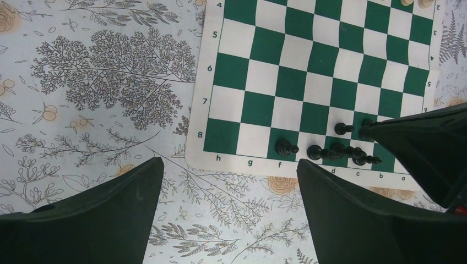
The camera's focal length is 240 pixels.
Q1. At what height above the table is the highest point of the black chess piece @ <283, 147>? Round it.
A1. Its top is 0.03 m up.

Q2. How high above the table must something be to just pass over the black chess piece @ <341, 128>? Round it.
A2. Its top is 0.02 m up.

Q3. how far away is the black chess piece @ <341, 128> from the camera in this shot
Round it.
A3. Looks like 0.29 m.

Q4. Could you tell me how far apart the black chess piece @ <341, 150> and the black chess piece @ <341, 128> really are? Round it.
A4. ~0.03 m

